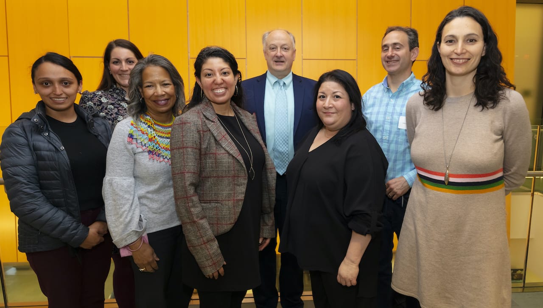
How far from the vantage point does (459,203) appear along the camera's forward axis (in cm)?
164

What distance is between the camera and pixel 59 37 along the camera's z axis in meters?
5.00

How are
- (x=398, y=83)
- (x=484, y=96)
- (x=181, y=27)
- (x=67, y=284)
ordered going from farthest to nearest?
1. (x=181, y=27)
2. (x=398, y=83)
3. (x=67, y=284)
4. (x=484, y=96)

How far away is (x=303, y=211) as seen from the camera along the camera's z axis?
1837 mm

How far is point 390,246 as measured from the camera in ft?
8.19

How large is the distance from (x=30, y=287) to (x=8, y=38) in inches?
146

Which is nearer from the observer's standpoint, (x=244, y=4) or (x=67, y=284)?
(x=67, y=284)

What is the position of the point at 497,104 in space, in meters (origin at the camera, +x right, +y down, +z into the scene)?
(1.00, -0.22, 1.60)

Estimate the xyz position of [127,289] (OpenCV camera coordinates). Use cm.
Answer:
(-89, 84, 224)

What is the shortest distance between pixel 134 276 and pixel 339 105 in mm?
1526

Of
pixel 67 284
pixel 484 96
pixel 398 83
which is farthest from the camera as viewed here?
pixel 398 83

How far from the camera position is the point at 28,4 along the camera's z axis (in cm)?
497

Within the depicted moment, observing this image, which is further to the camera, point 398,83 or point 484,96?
point 398,83

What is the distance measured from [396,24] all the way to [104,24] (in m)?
4.16

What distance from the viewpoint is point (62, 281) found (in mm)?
1909

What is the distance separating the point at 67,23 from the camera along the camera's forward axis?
196 inches

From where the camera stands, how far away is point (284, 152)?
103 inches

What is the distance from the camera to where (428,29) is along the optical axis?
212 inches

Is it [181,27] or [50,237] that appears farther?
[181,27]

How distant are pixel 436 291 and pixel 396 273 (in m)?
0.23

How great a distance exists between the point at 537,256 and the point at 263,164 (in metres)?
2.76

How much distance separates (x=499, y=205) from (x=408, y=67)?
1.16 m

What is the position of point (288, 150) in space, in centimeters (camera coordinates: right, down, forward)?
(12, -3, 263)
